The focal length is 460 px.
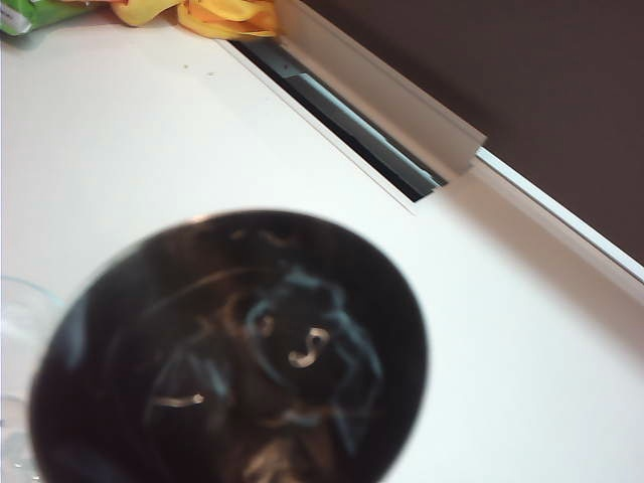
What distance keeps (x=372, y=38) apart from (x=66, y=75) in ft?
1.173

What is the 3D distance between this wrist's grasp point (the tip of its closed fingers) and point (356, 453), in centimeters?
24.1

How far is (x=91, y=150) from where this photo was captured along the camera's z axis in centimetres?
43.2

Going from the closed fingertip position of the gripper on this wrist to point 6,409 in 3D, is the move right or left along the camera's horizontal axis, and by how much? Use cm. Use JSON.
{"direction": "left", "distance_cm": 18.6}

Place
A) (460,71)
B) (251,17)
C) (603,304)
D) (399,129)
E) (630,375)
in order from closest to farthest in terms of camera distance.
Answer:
(630,375) → (603,304) → (460,71) → (399,129) → (251,17)

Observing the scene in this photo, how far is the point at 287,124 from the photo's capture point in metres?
0.527

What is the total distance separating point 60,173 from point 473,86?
425 millimetres

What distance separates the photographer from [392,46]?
0.565 metres

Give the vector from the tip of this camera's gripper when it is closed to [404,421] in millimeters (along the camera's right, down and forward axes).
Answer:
(64, 94, 237)

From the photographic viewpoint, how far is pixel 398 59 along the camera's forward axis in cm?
56.7

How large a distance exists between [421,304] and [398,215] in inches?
4.17

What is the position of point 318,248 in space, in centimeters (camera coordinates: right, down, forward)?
(-0.9, 0.7, 42.3)

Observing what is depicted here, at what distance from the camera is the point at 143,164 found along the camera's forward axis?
0.435 metres

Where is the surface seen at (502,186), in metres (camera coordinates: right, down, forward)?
(0.205, -0.063, 0.539)

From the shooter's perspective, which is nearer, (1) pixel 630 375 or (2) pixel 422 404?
(2) pixel 422 404

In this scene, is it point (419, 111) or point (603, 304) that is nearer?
point (603, 304)

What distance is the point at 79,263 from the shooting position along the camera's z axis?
35.3cm

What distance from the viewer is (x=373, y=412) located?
333 mm

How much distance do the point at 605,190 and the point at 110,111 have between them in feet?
1.660

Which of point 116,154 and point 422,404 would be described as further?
point 116,154

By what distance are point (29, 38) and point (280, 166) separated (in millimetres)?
334

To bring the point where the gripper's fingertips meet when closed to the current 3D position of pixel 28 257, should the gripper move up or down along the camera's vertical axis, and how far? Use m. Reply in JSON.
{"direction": "up", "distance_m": 0.024}

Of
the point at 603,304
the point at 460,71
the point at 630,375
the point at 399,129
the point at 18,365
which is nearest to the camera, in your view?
the point at 18,365

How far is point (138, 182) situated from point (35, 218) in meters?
0.087

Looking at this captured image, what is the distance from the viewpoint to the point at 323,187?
471 millimetres

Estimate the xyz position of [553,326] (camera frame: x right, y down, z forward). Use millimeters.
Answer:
(206, 79, 419)

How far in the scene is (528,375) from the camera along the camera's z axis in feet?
1.243
